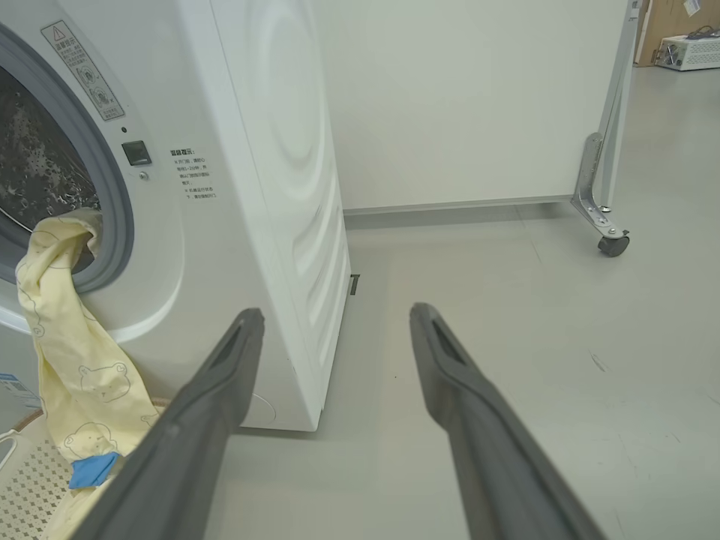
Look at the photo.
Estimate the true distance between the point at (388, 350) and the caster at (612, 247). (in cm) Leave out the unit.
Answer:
58.3
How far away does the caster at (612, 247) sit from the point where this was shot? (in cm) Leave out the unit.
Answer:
87.3
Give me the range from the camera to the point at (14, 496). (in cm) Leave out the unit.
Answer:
47.7
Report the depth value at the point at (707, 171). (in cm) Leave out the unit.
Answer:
115.3
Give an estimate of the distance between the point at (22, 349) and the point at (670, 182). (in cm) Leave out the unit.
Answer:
160.8
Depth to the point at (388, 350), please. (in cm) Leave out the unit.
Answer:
72.8
